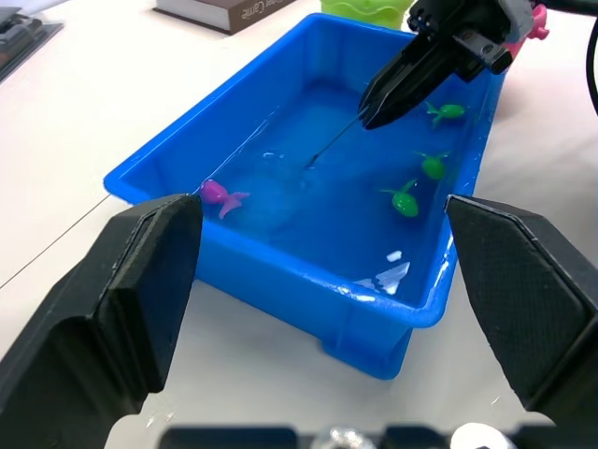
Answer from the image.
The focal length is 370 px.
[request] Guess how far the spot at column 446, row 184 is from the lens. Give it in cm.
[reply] About 28.2 centimeters.
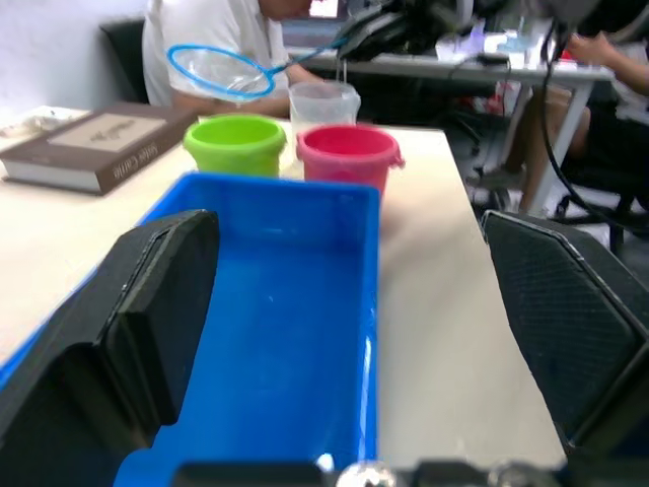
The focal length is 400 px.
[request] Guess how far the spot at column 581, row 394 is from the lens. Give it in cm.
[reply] About 6.4 centimeters.
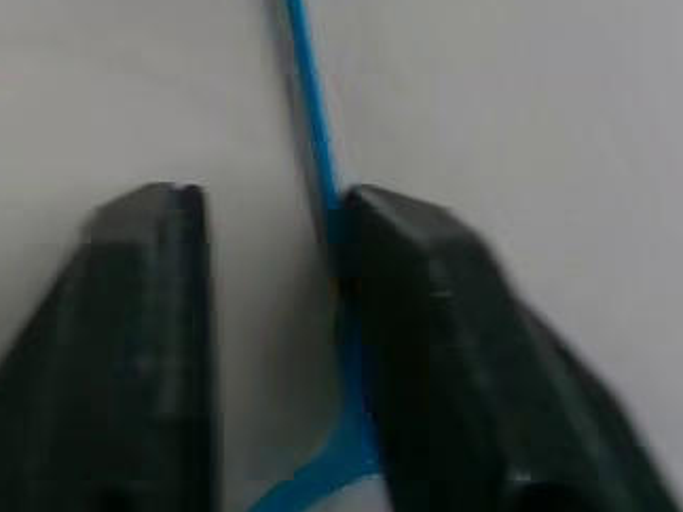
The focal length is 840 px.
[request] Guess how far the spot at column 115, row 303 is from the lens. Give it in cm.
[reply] About 6.6 centimeters.
